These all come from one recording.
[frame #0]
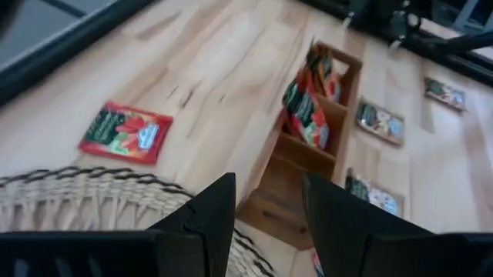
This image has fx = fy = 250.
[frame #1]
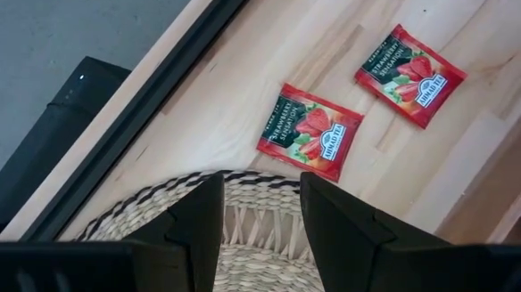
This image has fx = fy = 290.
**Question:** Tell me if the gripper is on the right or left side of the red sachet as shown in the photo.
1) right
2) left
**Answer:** 2

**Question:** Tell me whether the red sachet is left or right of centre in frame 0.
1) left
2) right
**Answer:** 1

